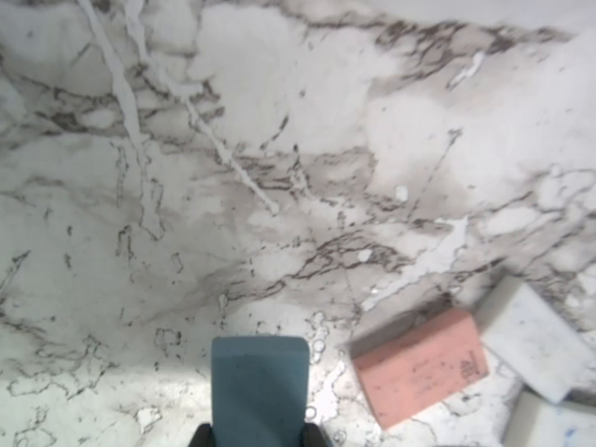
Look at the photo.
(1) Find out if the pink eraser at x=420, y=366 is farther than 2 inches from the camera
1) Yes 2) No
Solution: 1) Yes
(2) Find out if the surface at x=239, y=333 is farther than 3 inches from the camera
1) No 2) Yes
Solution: 2) Yes
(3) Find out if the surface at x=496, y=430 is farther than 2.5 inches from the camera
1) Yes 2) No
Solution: 1) Yes
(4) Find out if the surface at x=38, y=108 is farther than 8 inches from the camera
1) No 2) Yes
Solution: 1) No
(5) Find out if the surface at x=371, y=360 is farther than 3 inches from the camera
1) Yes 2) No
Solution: 1) Yes
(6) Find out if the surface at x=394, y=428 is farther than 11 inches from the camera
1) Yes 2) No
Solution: 2) No
